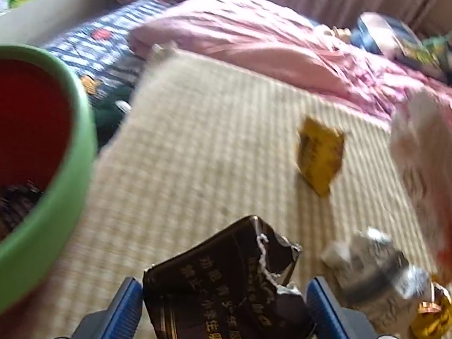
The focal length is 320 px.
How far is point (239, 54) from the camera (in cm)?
84.6
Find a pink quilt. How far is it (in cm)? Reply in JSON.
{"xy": [253, 30], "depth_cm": 97.0}
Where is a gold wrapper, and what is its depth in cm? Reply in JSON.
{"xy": [432, 317], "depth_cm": 19.2}
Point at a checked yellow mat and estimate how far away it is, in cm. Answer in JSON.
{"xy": [218, 126], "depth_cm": 28.7}
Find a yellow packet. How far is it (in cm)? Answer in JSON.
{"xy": [320, 157], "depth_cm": 25.8}
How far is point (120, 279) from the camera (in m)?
0.176
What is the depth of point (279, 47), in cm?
88.8
